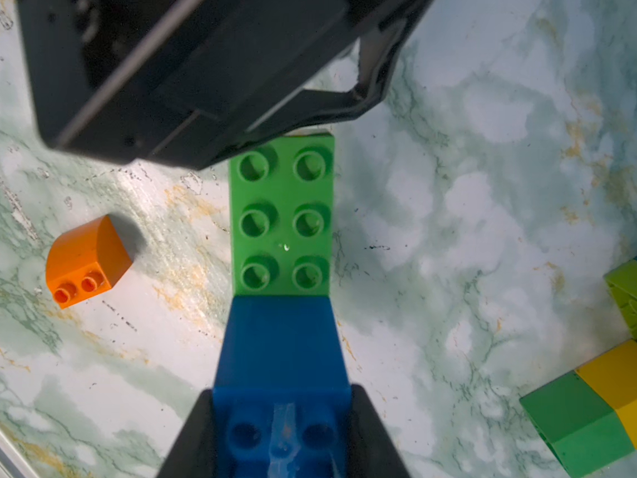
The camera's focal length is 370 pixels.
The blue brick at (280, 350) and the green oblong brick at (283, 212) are four centimetres apart.
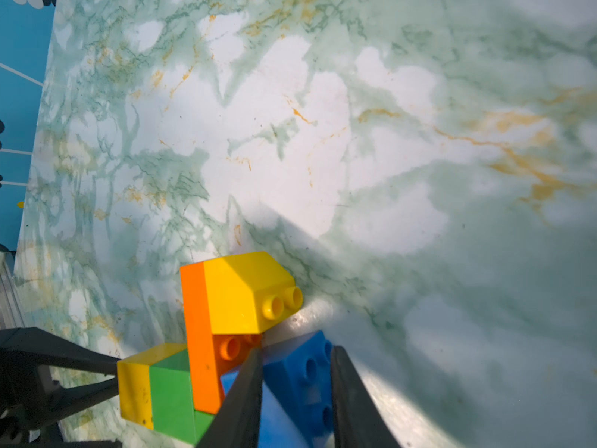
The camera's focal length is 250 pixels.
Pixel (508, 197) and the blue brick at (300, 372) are nine centimetres apart.
